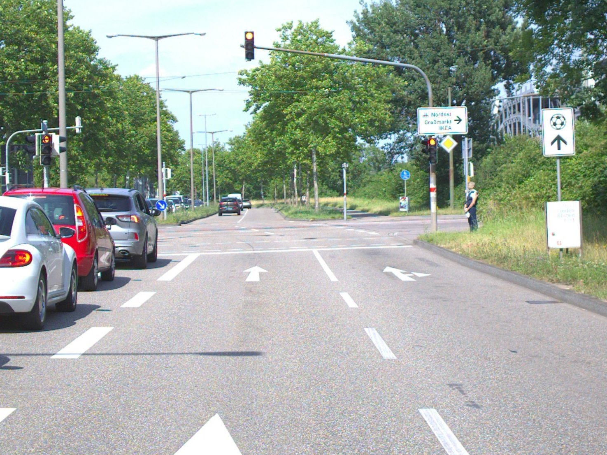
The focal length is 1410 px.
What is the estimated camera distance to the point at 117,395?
10603 millimetres

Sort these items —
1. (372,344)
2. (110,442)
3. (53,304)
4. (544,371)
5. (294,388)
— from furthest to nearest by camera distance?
(53,304), (372,344), (544,371), (294,388), (110,442)

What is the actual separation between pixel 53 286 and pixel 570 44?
17320 millimetres

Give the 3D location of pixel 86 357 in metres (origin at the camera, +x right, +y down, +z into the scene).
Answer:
(-2.02, 1.20, 13.09)

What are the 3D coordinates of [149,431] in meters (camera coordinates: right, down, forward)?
(-0.99, 1.30, 9.07)

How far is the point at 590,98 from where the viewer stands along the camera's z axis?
89.8 feet

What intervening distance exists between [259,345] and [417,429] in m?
5.08

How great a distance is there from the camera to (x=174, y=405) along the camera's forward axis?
10.2 m

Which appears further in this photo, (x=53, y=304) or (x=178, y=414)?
(x=53, y=304)

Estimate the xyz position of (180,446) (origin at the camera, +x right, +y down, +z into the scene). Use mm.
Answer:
(-744, 1318, 8542)

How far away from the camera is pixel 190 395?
424 inches

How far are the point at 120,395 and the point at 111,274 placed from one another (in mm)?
15507

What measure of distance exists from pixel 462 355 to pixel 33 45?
67.5m

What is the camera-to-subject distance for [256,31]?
133 ft

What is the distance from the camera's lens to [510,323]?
55.0 ft

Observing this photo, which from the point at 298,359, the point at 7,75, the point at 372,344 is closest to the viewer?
the point at 298,359

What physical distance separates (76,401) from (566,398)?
3.64 m

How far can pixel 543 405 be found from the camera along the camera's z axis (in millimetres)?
10323

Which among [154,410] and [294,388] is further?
[294,388]

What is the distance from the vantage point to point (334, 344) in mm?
14457

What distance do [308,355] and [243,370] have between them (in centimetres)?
123

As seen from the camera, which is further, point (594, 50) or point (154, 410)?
point (594, 50)

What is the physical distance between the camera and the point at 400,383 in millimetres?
11367
